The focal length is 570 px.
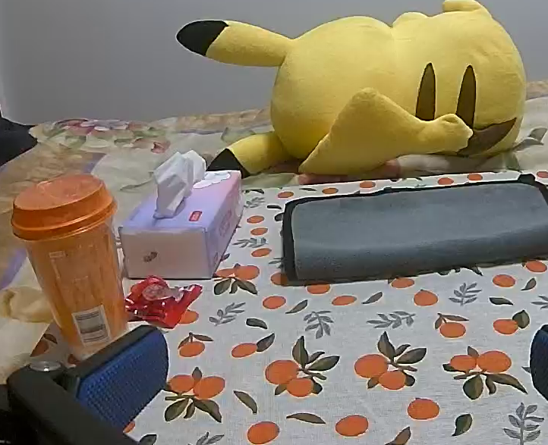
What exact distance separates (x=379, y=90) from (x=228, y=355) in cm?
47.9

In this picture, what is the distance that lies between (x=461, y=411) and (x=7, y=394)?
0.31 meters

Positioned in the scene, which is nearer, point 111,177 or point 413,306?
point 413,306

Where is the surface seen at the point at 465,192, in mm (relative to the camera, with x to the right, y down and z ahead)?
(225, -34, 639)

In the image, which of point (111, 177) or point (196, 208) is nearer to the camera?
point (196, 208)

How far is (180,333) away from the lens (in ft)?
1.53

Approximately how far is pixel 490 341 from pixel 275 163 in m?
0.54

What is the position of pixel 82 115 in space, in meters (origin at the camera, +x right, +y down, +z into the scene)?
(-0.711, -0.382, 1.968)

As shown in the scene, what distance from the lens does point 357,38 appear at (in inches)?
31.12

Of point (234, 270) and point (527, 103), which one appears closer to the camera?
point (234, 270)

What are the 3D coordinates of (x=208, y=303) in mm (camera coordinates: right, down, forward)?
(-60, 73, 505)

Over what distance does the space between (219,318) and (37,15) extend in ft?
5.82

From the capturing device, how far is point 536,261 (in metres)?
0.50

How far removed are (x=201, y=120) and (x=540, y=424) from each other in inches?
37.30

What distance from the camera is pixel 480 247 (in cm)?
50.6

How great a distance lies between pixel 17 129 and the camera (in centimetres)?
99.7

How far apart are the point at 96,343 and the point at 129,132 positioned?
2.359 feet

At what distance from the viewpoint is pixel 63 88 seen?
6.337ft

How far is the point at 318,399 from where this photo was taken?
1.227ft

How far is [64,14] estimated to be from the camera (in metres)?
1.82

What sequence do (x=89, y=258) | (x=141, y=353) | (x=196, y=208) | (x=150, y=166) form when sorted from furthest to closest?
1. (x=150, y=166)
2. (x=196, y=208)
3. (x=89, y=258)
4. (x=141, y=353)

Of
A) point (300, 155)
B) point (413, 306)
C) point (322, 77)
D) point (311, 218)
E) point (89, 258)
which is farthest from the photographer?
point (300, 155)

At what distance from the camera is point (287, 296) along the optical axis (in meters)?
0.50
